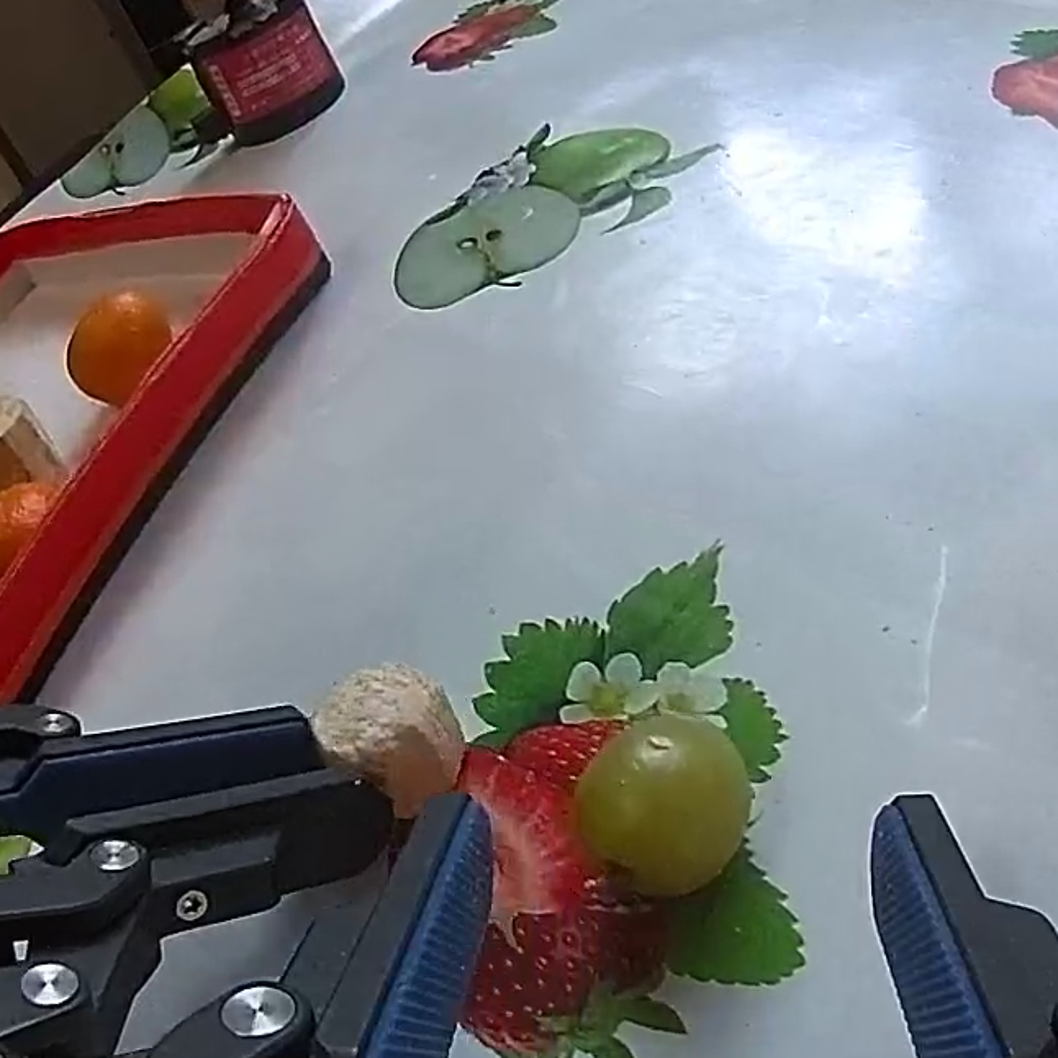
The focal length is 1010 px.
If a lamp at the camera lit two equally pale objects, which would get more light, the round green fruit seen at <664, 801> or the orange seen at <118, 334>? the round green fruit
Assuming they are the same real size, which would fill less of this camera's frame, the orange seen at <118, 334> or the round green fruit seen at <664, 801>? the orange
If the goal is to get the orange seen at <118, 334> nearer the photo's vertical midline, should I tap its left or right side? left
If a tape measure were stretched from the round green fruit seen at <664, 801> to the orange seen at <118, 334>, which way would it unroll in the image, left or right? left
